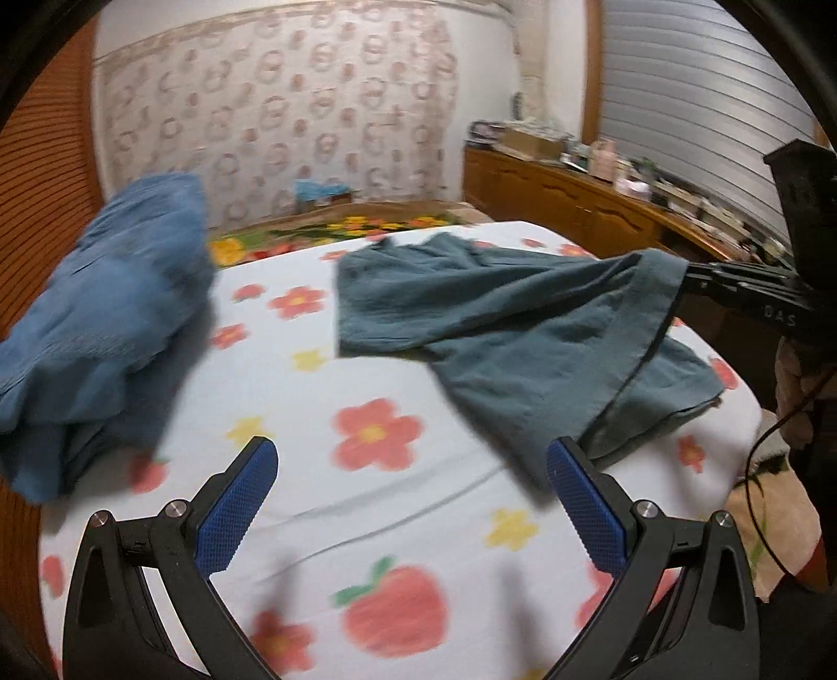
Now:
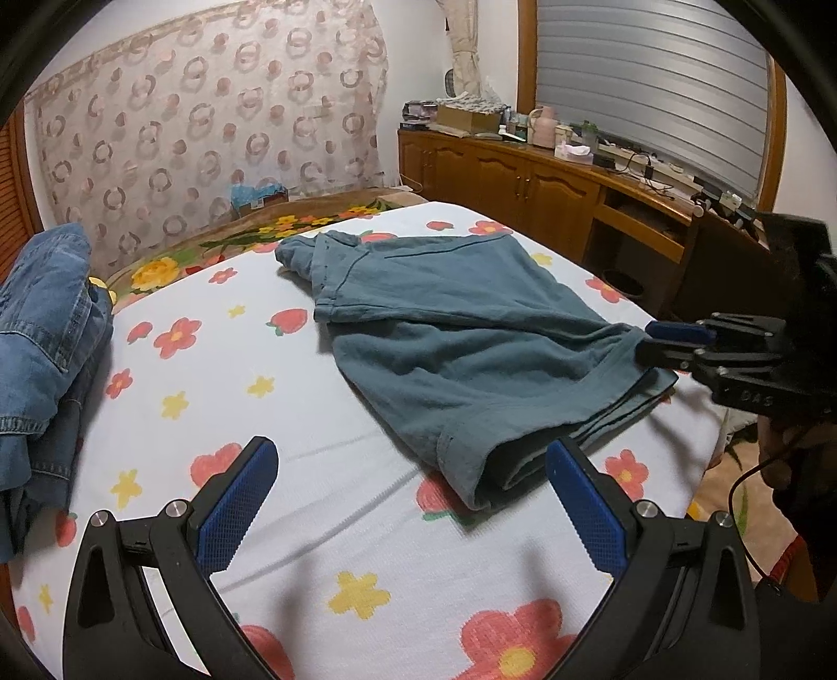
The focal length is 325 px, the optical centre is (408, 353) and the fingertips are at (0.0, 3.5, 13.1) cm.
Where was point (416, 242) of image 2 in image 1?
[518, 254]
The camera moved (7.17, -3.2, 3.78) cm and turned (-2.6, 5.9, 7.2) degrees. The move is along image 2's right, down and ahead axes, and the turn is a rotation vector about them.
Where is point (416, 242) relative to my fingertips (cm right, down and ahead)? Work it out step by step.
Match in image 1: (518, 254)
Lens distortion: too large to triangulate
Depth ≈ 32.8 cm
Right of the camera ≈ 0.8 cm
Down from the camera ≈ -11.7 cm
Offset = (right, down, depth) − fingertips = (0.8, -11.7, 32.8) − (0.0, 3.5, 13.1) = (0.8, -15.2, 19.7) cm
Between the fingers? no
